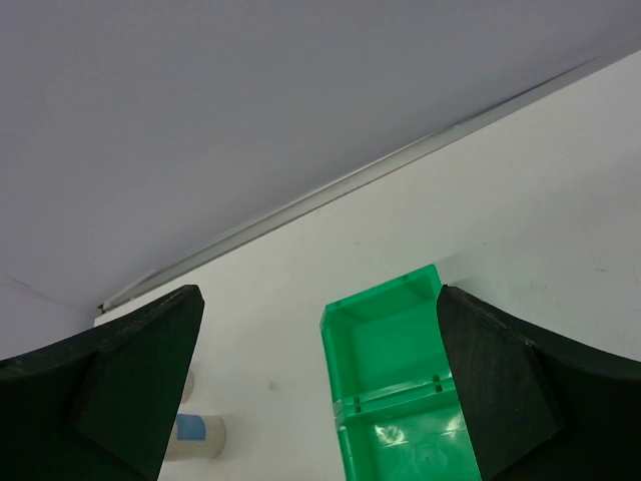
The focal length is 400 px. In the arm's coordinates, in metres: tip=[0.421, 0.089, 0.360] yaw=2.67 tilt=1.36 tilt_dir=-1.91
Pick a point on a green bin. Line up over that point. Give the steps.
Green bin: at (337, 332)
Where the gripper would land: (495, 386)
Error right in the image ≈ -0.179 m
Error up in the image ≈ 0.075 m
Image right, in the arm's axes = (cos(yaw), sin(yaw)) = (cos(2.67), sin(2.67)) = (-0.891, 0.454)
Image up, in the arm's axes = (-sin(yaw), cos(yaw)) = (-0.454, -0.891)
Move = error right × image right + error up × image up = -0.179 × (-0.891, 0.454) + 0.075 × (-0.454, -0.891) = (0.125, -0.148) m
Goal = tip + move = (0.421, 0.089) + (0.125, -0.148) = (0.546, -0.059) m
Distance to move = √(0.125² + (-0.148)²) = 0.194 m
Lined up before the move (within 0.02 m)? 0.194 ≥ 0.02, so no
